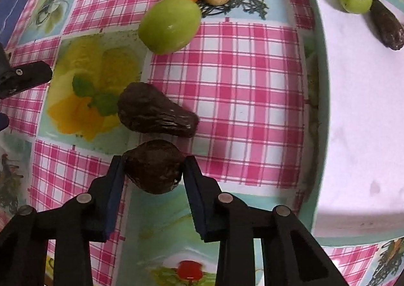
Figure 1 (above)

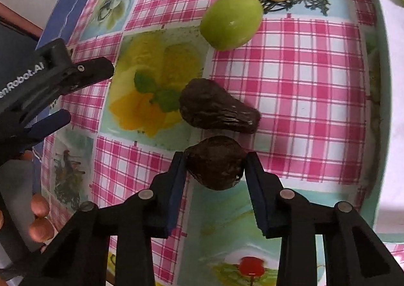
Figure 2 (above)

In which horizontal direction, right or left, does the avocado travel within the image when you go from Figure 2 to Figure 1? Left
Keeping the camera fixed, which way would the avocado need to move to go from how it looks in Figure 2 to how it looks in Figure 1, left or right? Left
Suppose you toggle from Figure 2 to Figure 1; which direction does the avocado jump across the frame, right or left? Left
